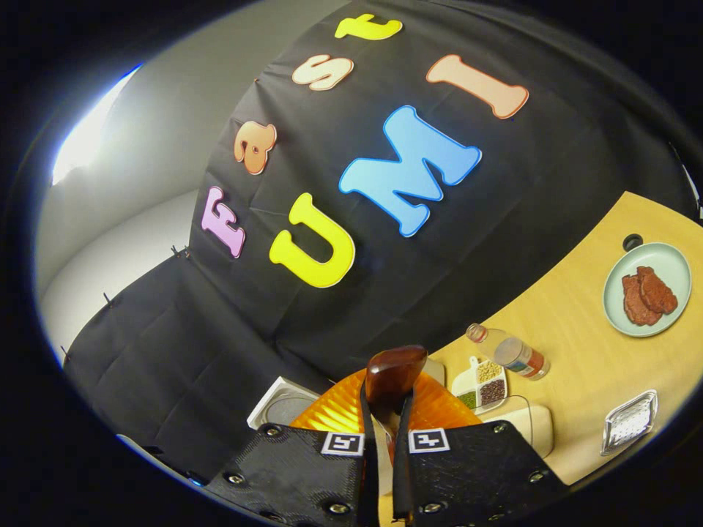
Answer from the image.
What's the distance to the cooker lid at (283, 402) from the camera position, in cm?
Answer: 52.6 centimeters
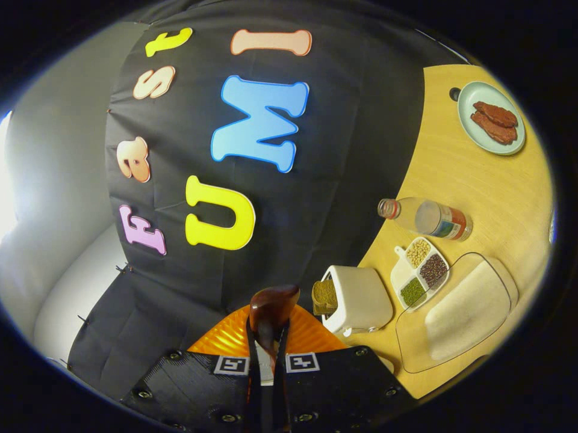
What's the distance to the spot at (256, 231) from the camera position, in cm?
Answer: 73.6 centimeters
